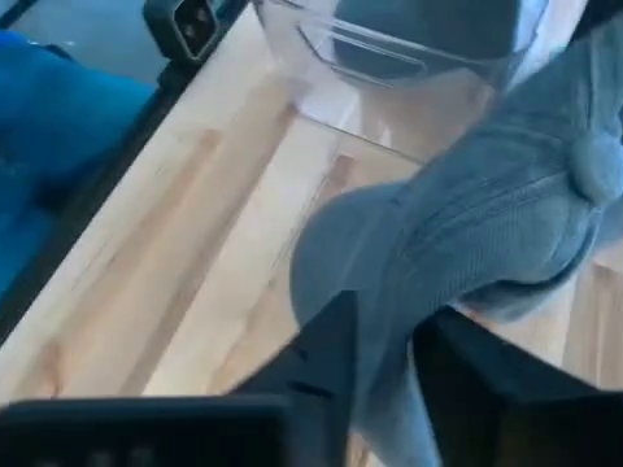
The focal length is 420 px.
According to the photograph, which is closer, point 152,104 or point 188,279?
point 188,279

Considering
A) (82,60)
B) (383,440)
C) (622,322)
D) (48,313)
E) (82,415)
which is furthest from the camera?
(82,60)

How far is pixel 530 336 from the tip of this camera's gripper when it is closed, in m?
0.174

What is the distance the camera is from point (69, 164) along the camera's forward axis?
55.4 centimetres

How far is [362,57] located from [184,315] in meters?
0.185

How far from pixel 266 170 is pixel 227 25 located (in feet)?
0.508

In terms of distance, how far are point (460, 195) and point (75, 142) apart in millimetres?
576

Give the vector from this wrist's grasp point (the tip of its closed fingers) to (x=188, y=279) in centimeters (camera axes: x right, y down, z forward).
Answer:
(-9.7, 1.0, 16.6)

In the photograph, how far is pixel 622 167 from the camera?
89mm

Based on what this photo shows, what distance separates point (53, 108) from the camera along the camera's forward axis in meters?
0.565

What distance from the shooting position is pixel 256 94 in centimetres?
33.6

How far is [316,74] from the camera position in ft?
0.895

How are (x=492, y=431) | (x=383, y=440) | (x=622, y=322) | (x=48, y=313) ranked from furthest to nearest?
(x=48, y=313)
(x=622, y=322)
(x=383, y=440)
(x=492, y=431)

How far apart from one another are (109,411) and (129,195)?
0.295 m

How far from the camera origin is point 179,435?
1.40 inches

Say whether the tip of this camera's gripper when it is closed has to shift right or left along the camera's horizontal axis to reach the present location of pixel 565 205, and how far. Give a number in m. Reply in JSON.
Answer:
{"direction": "right", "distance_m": 0.038}

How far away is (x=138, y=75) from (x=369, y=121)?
1430 mm

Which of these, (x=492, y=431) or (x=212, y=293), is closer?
(x=492, y=431)

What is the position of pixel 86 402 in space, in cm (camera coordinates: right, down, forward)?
(-1.8, 1.4, 3.6)

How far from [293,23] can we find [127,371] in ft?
0.721

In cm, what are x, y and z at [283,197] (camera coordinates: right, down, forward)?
(-1.8, -2.5, 29.3)

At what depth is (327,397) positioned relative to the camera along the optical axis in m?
0.057

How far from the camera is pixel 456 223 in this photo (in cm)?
9.4

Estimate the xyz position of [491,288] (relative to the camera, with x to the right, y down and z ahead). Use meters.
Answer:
(0.044, 0.013, 0.098)

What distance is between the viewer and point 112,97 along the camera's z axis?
0.585 meters

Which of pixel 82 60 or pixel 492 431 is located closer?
pixel 492 431

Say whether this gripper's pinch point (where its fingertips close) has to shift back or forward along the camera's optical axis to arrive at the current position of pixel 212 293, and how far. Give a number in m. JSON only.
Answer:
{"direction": "forward", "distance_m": 0.160}
